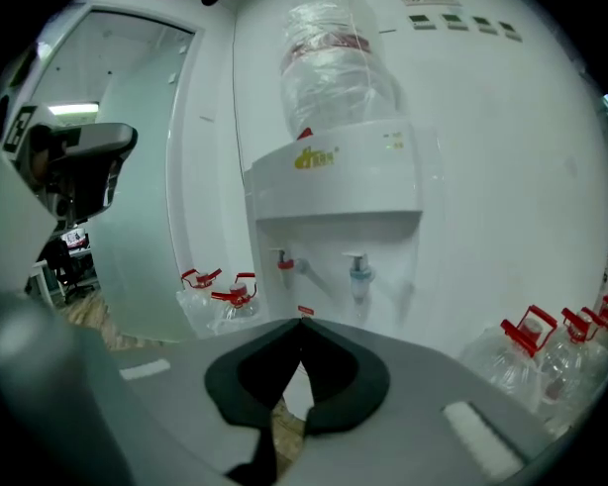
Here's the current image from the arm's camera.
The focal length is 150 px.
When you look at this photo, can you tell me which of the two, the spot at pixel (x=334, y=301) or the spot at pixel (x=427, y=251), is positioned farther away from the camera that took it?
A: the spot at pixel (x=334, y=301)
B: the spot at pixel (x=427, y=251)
A
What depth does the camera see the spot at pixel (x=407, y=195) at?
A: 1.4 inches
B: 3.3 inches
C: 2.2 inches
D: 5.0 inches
D
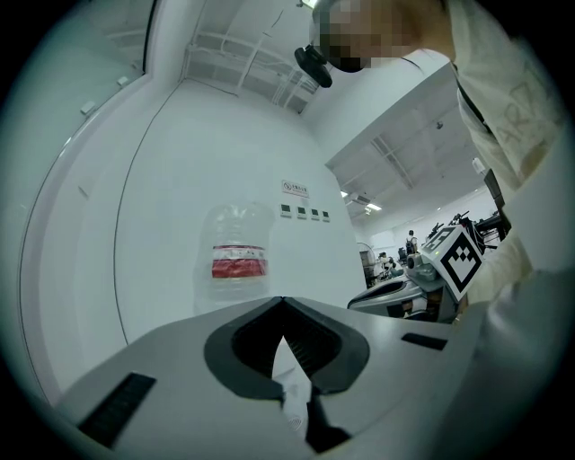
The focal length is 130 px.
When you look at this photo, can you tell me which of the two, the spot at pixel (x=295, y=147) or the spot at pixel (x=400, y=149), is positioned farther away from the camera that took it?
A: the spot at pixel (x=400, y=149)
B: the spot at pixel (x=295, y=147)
A
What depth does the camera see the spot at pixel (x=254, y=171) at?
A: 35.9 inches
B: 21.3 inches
A
